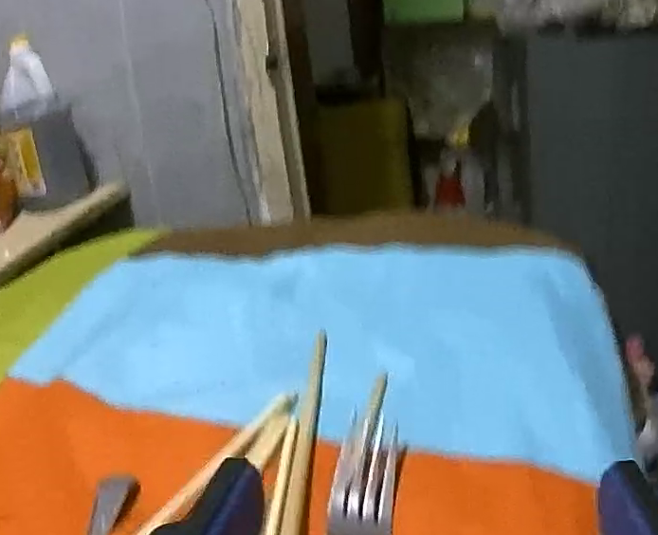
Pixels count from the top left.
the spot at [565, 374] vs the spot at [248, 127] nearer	The spot at [565, 374].
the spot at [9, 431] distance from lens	29.0 centimeters.
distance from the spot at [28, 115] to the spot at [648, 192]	106.1 centimeters.
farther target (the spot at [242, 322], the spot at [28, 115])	The spot at [28, 115].
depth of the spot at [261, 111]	74.6 centimeters.
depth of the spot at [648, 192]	98.9 centimeters.
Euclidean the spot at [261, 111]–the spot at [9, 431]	55.0 centimeters.
